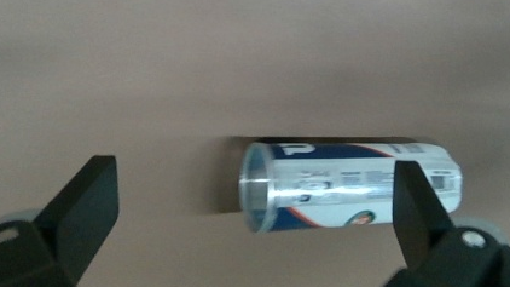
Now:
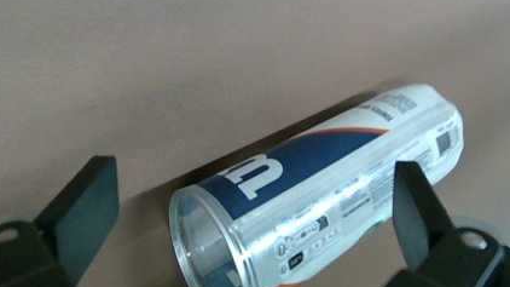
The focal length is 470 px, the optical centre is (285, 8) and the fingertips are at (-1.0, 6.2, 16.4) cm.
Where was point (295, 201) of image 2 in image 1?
[314, 167]
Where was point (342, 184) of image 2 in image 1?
[348, 171]
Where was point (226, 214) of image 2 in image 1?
[271, 159]
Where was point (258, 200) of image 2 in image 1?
[291, 156]
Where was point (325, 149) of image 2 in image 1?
[345, 148]
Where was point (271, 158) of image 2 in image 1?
[310, 144]
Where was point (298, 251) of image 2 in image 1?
[307, 193]
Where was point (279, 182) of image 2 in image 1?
[308, 154]
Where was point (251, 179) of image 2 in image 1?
[293, 148]
